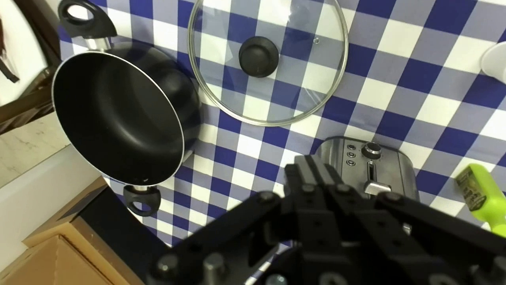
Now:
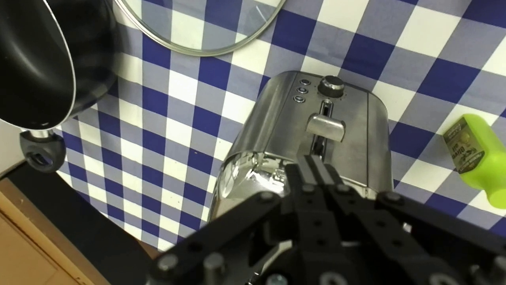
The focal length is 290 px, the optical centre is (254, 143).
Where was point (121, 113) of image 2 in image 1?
[194, 164]
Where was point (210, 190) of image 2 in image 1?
hidden
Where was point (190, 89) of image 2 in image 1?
[255, 147]
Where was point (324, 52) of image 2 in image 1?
[362, 122]
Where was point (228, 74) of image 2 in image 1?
[286, 137]
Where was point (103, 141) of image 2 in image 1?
[176, 186]
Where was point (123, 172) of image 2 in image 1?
[191, 210]
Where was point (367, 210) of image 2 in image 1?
on the gripper
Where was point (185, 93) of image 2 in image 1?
[251, 150]
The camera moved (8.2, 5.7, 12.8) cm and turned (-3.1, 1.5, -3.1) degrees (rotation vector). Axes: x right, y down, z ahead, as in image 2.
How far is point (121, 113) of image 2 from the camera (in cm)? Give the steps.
Same point in image 1: (194, 164)
Lens distortion: small
Without the rotation = (194, 164) rotated by (3.1, -1.5, 3.1) degrees = (186, 145)
Disparity in x = 186 − 121 = 65 px
Pixels from centre = 186 − 254 = -68 px
Depth = (focal length × move right − pixels from centre × move ahead) / disparity = (290 × 8.2 − (-68) × 12.8) / 65 = (2378 − (-870.4)) / 65 = 3248.4 / 65 = 50.0 cm
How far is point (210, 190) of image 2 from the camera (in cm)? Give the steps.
Same point in image 1: hidden, so can't triangulate
Depth by eye ≈ 52.5 cm
